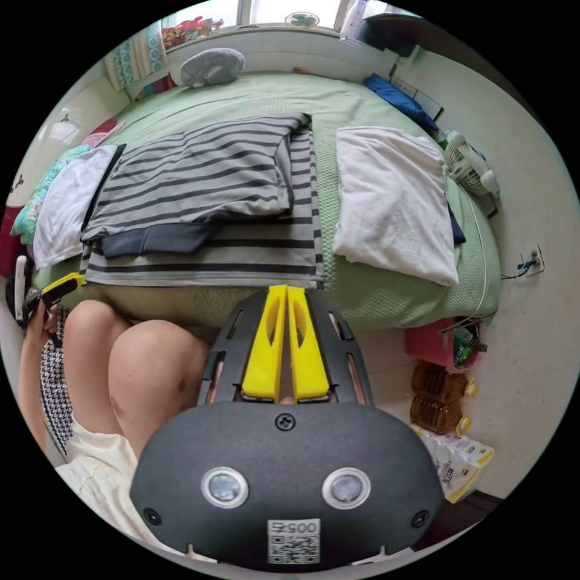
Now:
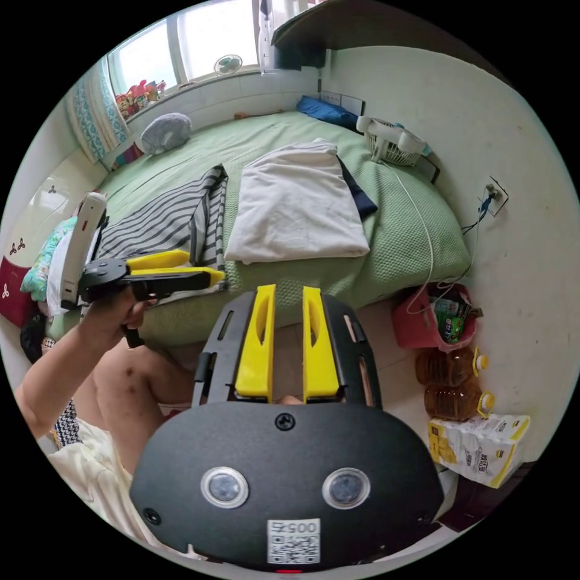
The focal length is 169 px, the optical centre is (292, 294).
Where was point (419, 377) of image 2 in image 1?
[414, 385]
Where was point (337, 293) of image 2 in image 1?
[418, 316]
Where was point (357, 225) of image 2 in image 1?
[452, 253]
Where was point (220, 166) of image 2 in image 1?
[306, 114]
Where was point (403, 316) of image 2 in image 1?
[422, 329]
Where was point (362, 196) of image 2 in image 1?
[453, 220]
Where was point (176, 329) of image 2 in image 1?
[223, 320]
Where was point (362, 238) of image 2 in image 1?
[455, 271]
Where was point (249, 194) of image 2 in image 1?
[358, 169]
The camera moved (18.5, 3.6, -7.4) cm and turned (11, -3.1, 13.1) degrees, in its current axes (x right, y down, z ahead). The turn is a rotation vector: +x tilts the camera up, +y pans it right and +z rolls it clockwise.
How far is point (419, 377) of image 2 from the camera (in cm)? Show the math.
Match in image 1: (414, 385)
Lens distortion: too large to triangulate
Depth by eye ≈ 65.6 cm
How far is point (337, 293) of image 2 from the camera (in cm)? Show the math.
Match in image 1: (418, 316)
Lens distortion: too large to triangulate
Depth by eye ≈ 33.3 cm
